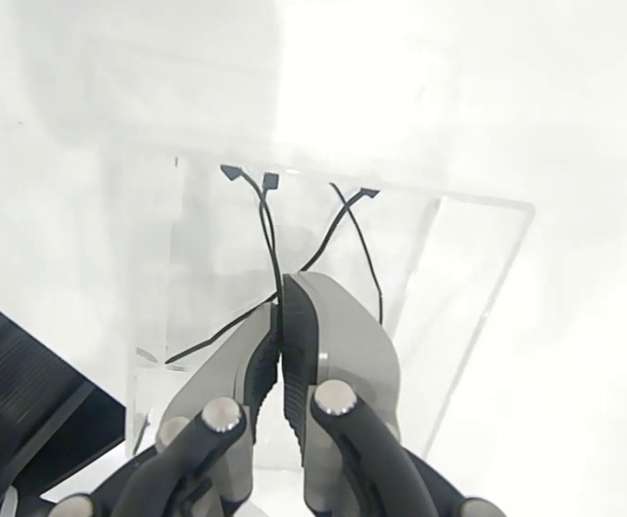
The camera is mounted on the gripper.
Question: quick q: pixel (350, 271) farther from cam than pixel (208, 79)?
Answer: Yes.

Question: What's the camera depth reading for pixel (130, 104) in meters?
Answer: 0.122

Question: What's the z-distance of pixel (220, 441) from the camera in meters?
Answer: 0.075

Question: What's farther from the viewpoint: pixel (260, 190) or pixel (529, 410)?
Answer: pixel (529, 410)

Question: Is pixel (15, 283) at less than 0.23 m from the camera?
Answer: Yes.

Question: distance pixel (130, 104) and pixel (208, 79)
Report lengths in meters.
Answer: 0.024

